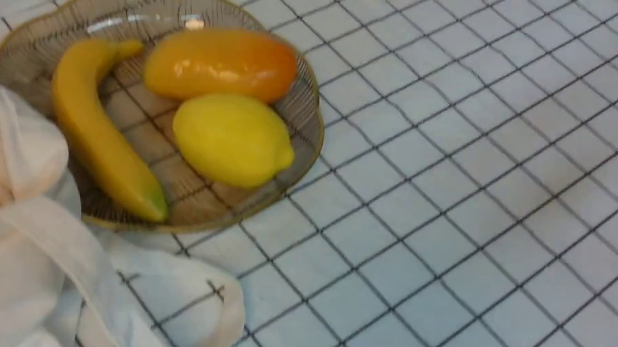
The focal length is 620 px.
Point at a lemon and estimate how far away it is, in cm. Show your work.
Position in the image: (229, 131)
Endpoints: (182, 154), (286, 126)
Span in pixels = √((286 − 182)² + (154 − 126)²) = 108 px
True span ≈ 7.7 cm
Depth = focal length × true span / span in pixels = 620 × 7.7 / 108 = 44.2 cm
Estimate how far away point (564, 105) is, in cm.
58.0
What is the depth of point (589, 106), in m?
0.582
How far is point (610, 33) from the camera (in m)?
0.644
